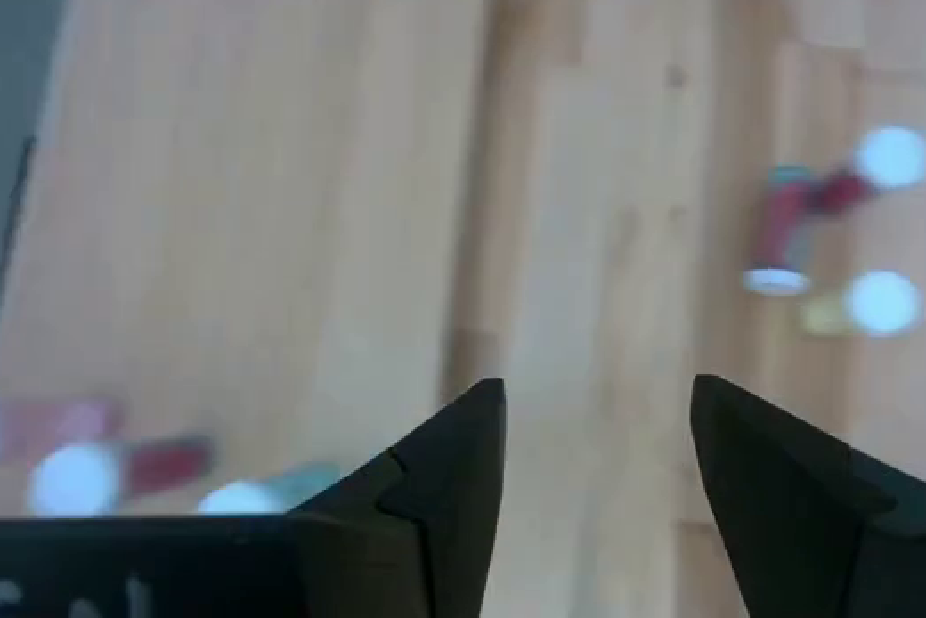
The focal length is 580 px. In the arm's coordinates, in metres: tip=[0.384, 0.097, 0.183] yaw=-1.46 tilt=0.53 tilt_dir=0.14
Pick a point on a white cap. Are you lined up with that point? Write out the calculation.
White cap: pixel (79, 478)
Spot straight below the gripper: (574, 406)
Gap right in the picture ≈ -0.166 m
Gap up in the picture ≈ -0.023 m
Picture right, in the arm's axes = (cos(yaw), sin(yaw)) = (cos(-1.46), sin(-1.46)) = (0.111, -0.994)
Picture up, in the arm's axes = (-sin(yaw), cos(yaw)) = (0.994, 0.111)
Move = gap right * picture right + gap up * picture up = -0.166 * (0.111, -0.994) + (-0.023) * (0.994, 0.111) = (-0.041, 0.162) m
Goal = tip + move = (0.384, 0.097) + (-0.041, 0.162) = (0.343, 0.259) m
Distance to move = sqrt((-0.041)^2 + 0.162^2) = 0.167 m
Lined up (within 0.02 m)? 0.167 >= 0.02, so no
